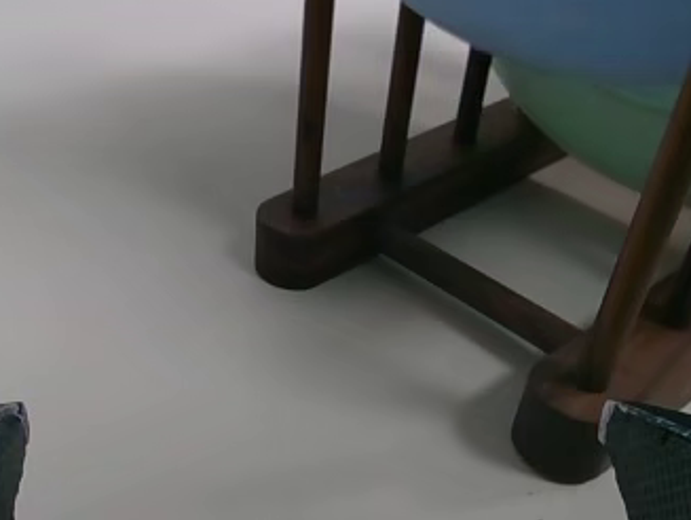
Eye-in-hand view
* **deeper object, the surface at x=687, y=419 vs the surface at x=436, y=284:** The surface at x=436, y=284.
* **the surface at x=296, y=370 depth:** 217 millimeters.
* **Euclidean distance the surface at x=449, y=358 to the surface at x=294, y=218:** 59 millimeters.
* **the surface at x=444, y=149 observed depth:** 291 millimeters.
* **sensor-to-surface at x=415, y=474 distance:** 192 millimeters.
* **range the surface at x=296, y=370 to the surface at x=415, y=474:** 43 millimeters.
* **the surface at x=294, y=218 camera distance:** 245 millimeters.
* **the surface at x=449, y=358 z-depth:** 228 millimeters.
